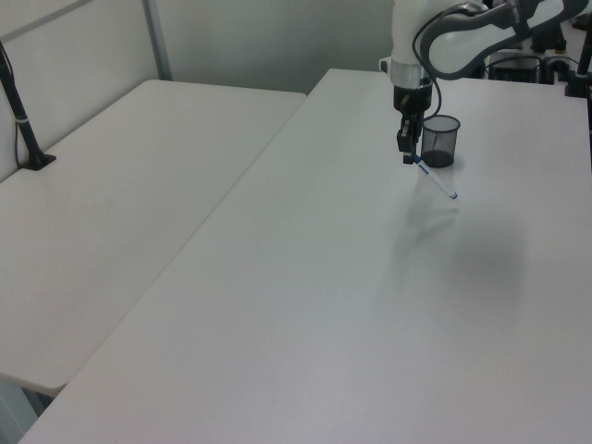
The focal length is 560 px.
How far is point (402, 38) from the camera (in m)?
1.016
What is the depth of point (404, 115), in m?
1.107
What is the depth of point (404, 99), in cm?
108.9
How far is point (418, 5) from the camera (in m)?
0.975
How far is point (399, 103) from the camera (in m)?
1.102
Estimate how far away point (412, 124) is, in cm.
111.0
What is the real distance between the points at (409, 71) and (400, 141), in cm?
13.9
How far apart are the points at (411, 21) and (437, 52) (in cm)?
11.1
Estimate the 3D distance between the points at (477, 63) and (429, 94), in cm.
17.8
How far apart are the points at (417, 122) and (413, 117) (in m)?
0.022
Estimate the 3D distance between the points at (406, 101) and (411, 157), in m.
0.136
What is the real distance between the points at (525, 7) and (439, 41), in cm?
13.2
